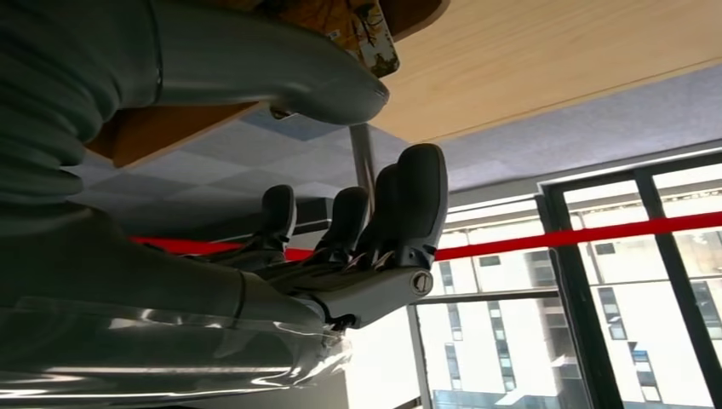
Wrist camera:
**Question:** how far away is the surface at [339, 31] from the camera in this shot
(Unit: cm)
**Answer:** The surface at [339, 31] appears at a camera distance of 13.6 cm.

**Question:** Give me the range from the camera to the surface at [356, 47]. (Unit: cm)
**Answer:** The surface at [356, 47] is at a depth of 13.5 cm.

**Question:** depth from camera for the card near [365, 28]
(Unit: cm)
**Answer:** The card near [365, 28] sits 13.1 cm from the camera.

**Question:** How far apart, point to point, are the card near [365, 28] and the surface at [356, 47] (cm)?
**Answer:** A straight line from the card near [365, 28] to the surface at [356, 47] would be 0.7 cm long.

